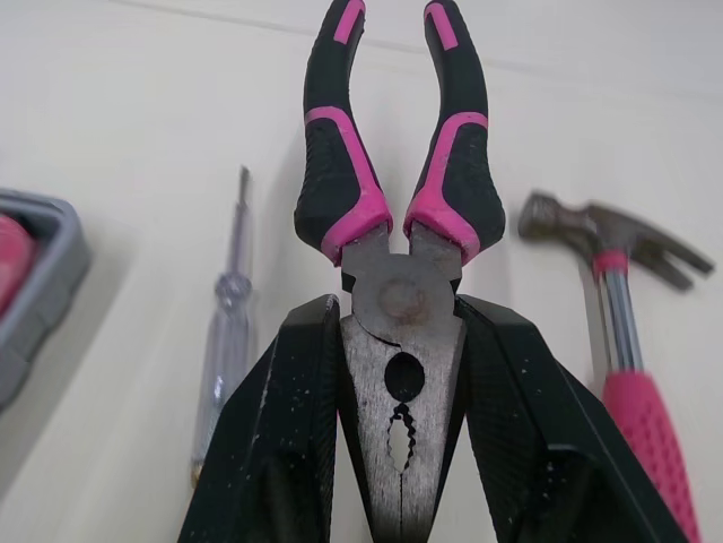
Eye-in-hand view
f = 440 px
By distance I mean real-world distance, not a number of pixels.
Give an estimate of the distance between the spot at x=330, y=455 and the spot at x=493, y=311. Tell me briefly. Around 1.6 inches.
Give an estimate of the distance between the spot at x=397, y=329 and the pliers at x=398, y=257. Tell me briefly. Around 0.7 inches.
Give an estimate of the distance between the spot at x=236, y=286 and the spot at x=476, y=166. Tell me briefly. Around 3.8 inches.
